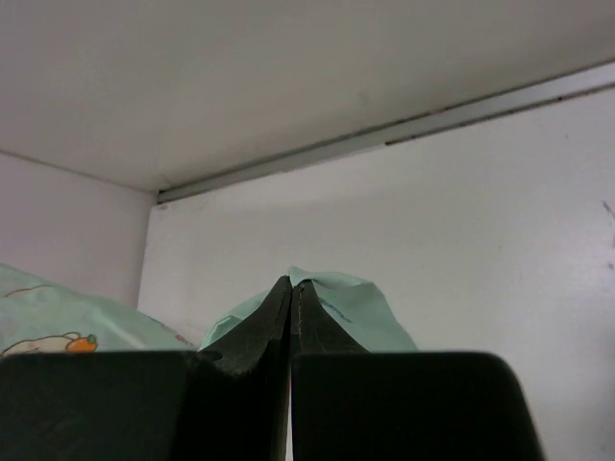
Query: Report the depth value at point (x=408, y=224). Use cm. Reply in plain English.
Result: Point (x=408, y=224) sits about 46.7 centimeters away.
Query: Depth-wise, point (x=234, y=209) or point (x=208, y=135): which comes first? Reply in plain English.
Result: Closer: point (x=208, y=135)
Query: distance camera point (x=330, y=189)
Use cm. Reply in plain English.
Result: Looks like 55.8 centimeters.
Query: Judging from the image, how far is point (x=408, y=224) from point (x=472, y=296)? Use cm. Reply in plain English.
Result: ~11.3 centimeters
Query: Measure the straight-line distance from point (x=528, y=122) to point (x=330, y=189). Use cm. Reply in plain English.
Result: It comes to 26.3 centimeters.
